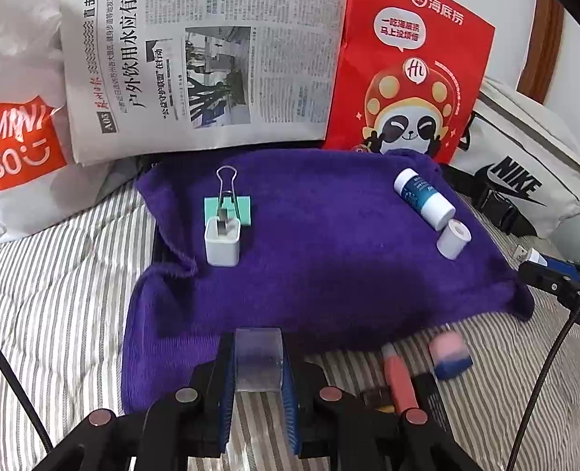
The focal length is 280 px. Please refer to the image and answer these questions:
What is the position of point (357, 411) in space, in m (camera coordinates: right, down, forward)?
(0.020, 0.046, 0.064)

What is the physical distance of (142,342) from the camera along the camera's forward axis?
0.136 metres

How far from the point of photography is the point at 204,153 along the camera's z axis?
0.878 ft

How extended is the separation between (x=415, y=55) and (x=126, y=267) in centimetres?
38.1

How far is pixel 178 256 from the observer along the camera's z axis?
0.193 meters

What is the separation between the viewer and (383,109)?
11.92 inches

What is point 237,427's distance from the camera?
0.139 m

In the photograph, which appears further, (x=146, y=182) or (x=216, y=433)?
(x=146, y=182)

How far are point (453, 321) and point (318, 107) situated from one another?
252 millimetres

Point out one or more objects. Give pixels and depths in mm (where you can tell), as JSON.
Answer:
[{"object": "purple towel", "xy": [330, 271], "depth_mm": 231}, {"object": "clear tape roll", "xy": [260, 359]}, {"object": "white charger", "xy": [222, 242], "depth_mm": 201}, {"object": "green binder clip", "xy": [227, 207]}]

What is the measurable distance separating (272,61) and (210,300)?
0.752ft

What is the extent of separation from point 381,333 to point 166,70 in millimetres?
282

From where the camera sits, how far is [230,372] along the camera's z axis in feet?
0.273

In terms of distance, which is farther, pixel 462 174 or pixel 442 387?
pixel 462 174

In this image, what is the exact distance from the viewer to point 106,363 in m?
0.150

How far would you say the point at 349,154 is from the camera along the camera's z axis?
318 millimetres

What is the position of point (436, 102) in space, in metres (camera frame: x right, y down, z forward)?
(0.194, -0.176, 0.306)

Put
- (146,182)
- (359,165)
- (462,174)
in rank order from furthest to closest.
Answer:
(462,174), (359,165), (146,182)
